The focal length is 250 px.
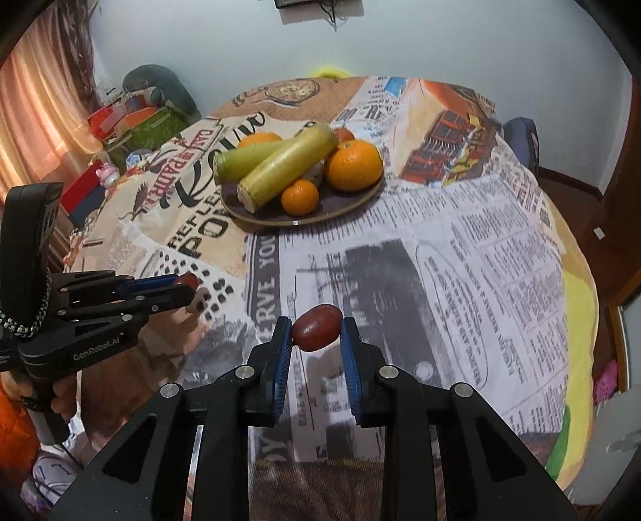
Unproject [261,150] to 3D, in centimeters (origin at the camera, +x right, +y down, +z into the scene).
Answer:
(-5.4, -11.9, 23.4)

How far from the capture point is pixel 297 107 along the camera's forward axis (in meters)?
0.453

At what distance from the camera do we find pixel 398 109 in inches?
14.50

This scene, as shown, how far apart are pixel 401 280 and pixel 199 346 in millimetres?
167

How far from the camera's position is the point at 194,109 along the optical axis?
1250 mm

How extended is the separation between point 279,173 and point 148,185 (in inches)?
11.73

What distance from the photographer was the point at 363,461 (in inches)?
4.49

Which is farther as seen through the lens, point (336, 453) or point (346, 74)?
point (346, 74)

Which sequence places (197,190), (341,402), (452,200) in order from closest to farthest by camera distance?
(341,402)
(452,200)
(197,190)

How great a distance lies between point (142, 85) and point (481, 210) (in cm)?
181.6

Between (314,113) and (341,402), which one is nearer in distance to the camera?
(341,402)

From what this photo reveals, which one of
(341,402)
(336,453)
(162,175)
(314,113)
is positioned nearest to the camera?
(336,453)

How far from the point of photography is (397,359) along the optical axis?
15.2 centimetres

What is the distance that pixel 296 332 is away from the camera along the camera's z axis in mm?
115

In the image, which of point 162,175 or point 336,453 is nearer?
point 336,453

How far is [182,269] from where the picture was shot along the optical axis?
0.231 m

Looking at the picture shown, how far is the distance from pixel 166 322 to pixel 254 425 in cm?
16.7

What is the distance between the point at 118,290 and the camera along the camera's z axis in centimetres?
15.1

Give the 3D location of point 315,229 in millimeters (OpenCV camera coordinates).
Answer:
(2, -34, 233)

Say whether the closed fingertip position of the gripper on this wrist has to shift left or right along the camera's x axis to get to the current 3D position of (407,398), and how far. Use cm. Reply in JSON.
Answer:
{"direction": "right", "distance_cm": 2.8}

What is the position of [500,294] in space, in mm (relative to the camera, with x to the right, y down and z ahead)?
(153, 24, 160)

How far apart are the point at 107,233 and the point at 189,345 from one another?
1.095 feet

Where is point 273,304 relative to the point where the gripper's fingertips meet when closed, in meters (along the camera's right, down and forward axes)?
(-0.032, -0.006, 0.059)

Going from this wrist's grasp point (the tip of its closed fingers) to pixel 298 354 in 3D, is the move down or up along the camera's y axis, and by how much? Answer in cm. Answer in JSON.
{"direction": "down", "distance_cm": 2.5}

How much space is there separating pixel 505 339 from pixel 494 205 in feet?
0.506

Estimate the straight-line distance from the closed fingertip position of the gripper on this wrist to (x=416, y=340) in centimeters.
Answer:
7.8

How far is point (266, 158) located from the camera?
0.235 metres
